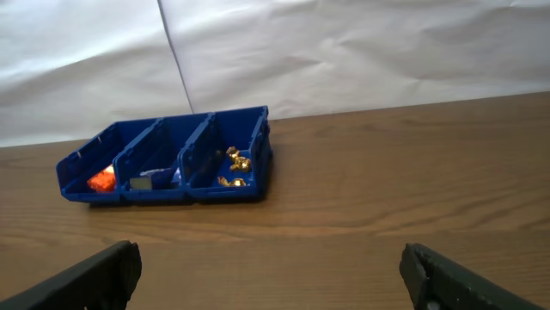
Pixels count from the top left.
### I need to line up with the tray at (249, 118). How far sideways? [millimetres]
48 millimetres to the left

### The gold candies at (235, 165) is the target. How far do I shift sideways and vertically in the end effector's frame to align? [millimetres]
67 millimetres to the left, 155 millimetres down

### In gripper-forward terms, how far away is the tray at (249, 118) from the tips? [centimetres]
about 38.2 centimetres

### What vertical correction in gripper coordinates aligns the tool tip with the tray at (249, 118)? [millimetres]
96 millimetres down

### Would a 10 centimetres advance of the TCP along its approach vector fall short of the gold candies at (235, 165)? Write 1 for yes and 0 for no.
1

